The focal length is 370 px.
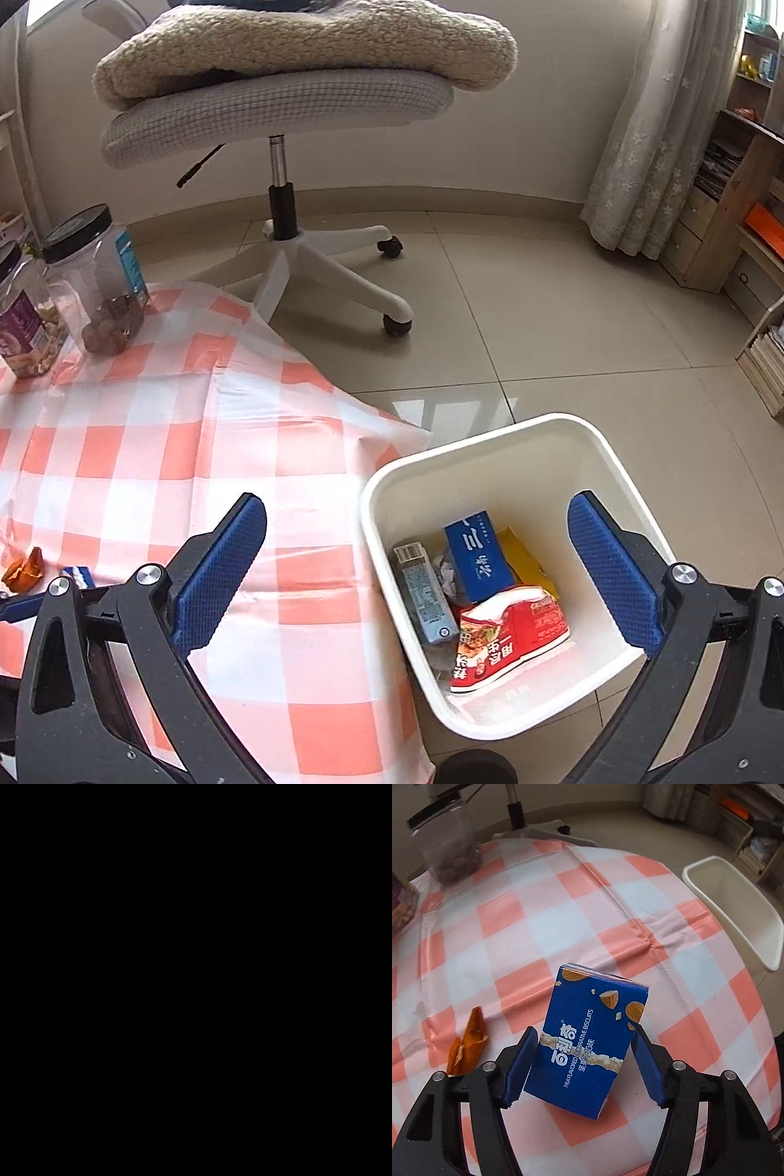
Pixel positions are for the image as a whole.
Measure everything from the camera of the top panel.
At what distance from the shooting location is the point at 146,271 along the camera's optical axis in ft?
3.067

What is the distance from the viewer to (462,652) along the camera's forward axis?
281 millimetres

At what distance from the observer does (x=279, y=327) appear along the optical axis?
758 millimetres

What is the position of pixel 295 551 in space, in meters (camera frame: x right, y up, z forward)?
(-0.069, -0.110, 0.238)

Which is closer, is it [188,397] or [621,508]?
[621,508]

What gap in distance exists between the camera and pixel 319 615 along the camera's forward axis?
0.688 ft

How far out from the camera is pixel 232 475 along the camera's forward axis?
0.270 meters

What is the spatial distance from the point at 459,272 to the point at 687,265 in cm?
88.1

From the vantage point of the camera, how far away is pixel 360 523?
0.255 meters

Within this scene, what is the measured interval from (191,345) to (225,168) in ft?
3.077

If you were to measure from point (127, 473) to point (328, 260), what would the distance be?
553mm

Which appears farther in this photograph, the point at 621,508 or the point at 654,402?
the point at 654,402

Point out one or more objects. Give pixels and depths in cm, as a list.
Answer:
- bin [540,434]: 31.4 cm
- swivel chair [283,210]: 64.1 cm

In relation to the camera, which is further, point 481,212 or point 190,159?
point 481,212

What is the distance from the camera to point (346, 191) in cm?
107.8

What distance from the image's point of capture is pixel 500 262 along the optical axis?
965mm

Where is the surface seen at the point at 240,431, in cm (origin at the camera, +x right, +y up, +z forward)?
(-12.8, -3.3, 29.4)

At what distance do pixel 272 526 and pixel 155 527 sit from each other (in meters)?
0.103
